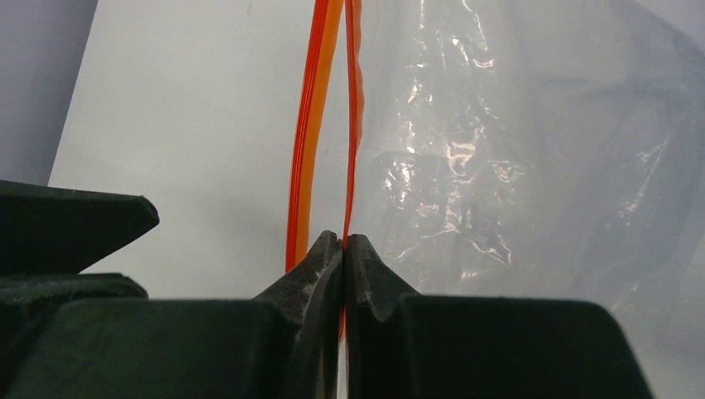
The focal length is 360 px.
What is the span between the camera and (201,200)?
0.41 metres

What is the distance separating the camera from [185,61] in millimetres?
434

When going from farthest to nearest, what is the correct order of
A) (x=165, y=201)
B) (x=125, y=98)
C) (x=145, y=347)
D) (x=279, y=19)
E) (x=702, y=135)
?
(x=125, y=98), (x=165, y=201), (x=279, y=19), (x=702, y=135), (x=145, y=347)

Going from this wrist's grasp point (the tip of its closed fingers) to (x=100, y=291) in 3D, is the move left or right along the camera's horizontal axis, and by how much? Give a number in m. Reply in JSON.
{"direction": "left", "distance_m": 0.072}

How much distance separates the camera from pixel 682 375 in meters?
0.25

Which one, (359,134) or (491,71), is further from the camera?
(359,134)

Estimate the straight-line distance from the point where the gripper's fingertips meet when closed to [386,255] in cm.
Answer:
18.9

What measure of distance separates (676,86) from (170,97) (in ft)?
1.63

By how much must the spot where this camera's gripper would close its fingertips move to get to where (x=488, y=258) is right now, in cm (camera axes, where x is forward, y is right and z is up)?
(15.3, 12.0, -3.3)

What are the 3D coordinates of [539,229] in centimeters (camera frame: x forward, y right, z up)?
(29.0, 15.4, -2.5)

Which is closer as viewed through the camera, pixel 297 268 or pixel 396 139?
pixel 297 268

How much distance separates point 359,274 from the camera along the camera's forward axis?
3.70 inches

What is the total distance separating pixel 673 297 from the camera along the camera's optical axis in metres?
0.26

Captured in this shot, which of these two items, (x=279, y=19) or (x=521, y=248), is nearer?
(x=521, y=248)

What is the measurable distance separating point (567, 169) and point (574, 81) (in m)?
0.07

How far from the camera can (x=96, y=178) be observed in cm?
47.9

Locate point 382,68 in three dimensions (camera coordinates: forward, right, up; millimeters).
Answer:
(348, 32, 126)

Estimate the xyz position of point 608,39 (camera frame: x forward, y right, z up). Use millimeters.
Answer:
(280, 205, 125)

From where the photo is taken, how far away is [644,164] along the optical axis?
0.874ft

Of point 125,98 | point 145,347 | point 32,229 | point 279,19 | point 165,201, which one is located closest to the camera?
point 145,347

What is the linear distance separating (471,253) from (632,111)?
0.16 metres

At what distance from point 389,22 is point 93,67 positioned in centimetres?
42.3

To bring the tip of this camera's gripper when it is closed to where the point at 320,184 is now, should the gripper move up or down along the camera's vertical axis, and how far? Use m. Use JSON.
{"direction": "up", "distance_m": 0.031}

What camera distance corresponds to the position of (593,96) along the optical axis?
28.1 cm

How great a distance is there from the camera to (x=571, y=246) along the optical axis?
0.28 m

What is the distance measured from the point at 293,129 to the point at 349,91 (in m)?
0.07

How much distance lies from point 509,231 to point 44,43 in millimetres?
641
